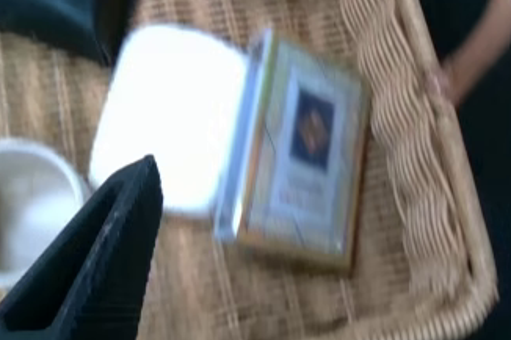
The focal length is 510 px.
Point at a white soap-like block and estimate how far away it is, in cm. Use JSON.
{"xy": [168, 119], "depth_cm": 22.0}
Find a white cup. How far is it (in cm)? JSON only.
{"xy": [11, 191], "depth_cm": 22.2}
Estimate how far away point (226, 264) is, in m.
0.239
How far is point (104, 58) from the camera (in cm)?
23.6
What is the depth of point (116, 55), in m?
0.242
